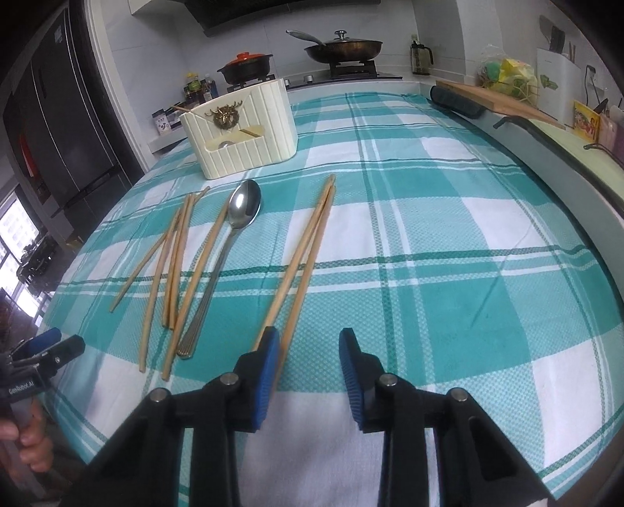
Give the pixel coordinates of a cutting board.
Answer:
(495, 98)

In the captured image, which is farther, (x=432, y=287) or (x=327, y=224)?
(x=327, y=224)

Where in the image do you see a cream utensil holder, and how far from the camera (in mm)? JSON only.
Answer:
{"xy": [240, 129], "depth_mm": 295}

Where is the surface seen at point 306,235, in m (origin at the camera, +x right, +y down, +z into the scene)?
(-0.001, -0.030, 0.208)

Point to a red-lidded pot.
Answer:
(245,66)

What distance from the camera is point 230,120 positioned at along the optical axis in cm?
28.1

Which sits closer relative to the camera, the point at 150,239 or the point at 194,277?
the point at 194,277

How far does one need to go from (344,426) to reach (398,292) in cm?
9.5

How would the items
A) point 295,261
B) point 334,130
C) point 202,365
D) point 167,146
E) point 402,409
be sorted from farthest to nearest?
point 167,146
point 334,130
point 295,261
point 202,365
point 402,409

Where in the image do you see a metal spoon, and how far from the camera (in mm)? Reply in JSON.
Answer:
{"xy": [243, 207], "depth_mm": 246}

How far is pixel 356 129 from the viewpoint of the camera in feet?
1.27

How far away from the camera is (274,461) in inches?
3.88

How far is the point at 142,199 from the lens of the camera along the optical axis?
409mm

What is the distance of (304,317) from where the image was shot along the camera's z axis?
0.524 ft

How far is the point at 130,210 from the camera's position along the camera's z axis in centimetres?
38.9

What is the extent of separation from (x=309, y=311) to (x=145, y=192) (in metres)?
0.49

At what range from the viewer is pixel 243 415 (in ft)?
0.21

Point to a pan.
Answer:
(343, 49)

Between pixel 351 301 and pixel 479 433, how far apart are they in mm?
121

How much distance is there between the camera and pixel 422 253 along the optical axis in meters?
0.17

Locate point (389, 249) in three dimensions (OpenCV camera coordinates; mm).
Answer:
(66, -17, 185)

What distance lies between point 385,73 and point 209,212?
0.98 metres
